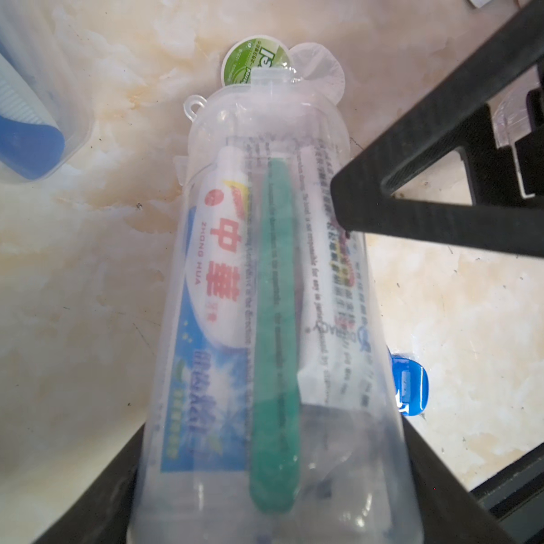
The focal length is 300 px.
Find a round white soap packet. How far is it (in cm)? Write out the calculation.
Location: (316, 65)
Edges: (293, 46), (344, 87)
Span in pixels = √((344 − 293)² + (87 − 46)²) = 65 px
Physical span ≈ 4.4 cm
Distance from the camera = focal length × physical span ÷ span in pixels = 300 × 4.4 ÷ 65 = 20.3 cm
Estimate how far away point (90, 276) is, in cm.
16.7
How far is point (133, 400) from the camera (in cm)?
16.5
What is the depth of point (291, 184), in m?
0.099
